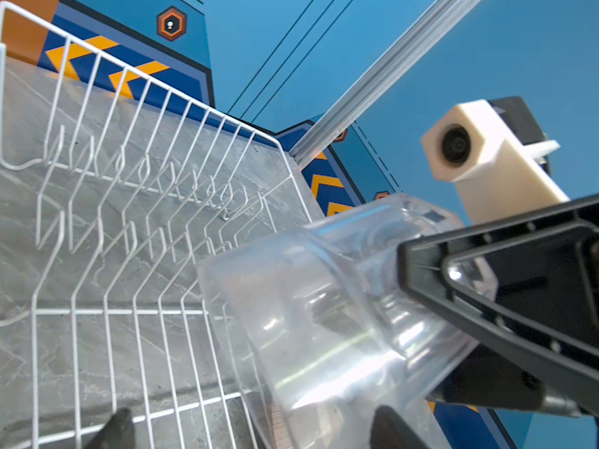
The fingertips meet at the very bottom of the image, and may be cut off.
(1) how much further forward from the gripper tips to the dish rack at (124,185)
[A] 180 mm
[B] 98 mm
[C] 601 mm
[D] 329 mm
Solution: D
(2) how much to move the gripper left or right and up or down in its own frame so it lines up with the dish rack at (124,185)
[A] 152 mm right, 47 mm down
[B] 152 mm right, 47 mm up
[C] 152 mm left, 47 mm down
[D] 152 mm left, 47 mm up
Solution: C
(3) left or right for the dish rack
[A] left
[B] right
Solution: A
